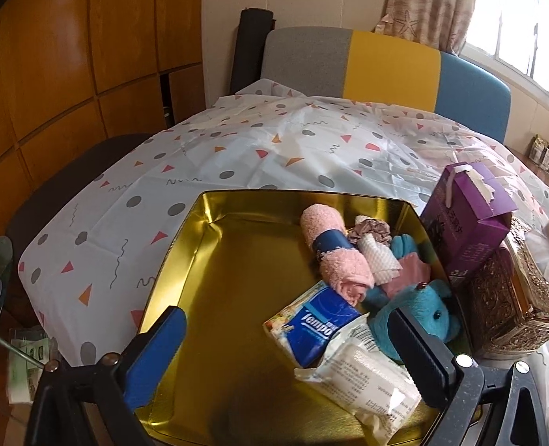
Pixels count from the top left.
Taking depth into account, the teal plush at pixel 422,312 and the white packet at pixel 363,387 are 3.0 inches apart.
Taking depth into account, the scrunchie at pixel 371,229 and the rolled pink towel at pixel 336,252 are 2.6 inches apart.
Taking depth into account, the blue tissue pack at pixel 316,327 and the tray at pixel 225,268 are 5.1 inches apart.
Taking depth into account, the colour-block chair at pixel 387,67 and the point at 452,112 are 12.6 inches apart.
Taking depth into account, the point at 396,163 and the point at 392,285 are 14.9 inches apart.
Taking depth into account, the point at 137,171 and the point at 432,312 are 22.4 inches apart.
